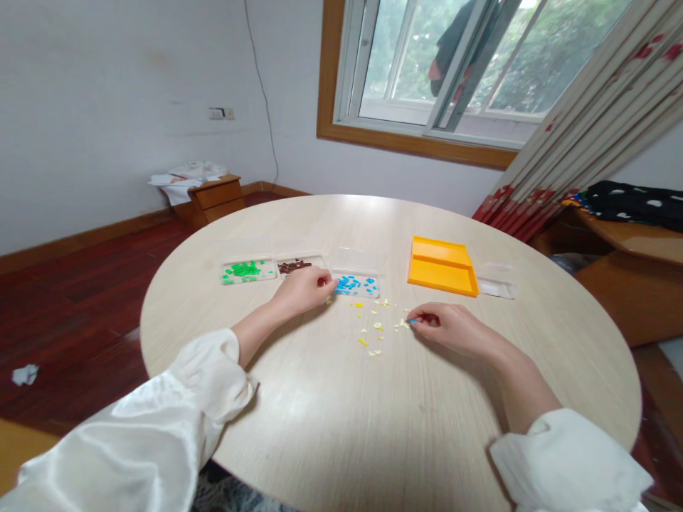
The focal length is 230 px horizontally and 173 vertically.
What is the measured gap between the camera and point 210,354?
0.709 feet

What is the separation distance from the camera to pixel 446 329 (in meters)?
0.29

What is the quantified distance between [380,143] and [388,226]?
143.2 centimetres

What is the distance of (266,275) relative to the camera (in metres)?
0.41

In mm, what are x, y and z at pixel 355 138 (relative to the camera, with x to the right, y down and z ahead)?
(98, -1161, 1714)

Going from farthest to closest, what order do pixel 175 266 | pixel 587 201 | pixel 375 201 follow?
pixel 587 201, pixel 375 201, pixel 175 266

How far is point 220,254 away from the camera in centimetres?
44.2

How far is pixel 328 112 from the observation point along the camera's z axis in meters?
1.69

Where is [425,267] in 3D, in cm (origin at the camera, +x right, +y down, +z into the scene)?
(17.1, 3.2, 47.5)

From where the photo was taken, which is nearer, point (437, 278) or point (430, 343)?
point (430, 343)

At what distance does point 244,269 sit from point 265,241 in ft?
0.35

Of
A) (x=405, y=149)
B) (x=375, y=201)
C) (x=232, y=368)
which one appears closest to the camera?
(x=232, y=368)

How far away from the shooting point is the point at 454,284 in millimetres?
442

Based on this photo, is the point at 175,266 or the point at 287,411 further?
the point at 175,266

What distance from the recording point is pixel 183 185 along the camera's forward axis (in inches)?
55.44

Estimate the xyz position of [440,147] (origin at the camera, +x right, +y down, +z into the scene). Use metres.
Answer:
(0.661, -0.968, 1.566)

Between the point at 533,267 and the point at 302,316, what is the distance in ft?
1.77

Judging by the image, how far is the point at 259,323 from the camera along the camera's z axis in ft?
0.88

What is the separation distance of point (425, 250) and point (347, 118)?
1717mm

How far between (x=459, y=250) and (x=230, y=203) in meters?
1.68

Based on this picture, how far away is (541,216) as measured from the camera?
1539 mm

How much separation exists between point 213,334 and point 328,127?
2.04 metres

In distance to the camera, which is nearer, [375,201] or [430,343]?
[430,343]
